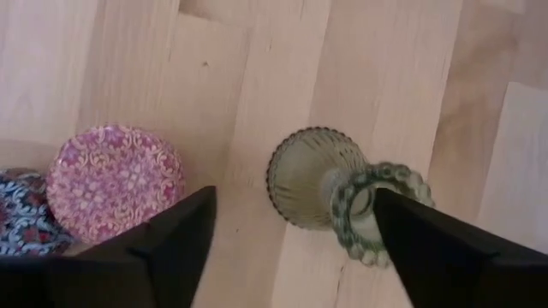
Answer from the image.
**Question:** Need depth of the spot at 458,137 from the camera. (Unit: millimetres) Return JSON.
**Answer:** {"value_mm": 197}

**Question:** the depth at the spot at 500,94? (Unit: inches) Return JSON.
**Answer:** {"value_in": 7.9}

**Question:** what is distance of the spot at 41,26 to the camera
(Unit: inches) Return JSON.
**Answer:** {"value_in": 6.3}

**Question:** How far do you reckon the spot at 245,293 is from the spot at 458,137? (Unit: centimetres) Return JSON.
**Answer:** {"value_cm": 18.4}

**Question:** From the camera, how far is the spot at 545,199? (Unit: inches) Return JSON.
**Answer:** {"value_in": 8.2}

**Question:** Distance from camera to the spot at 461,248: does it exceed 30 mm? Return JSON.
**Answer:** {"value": true}

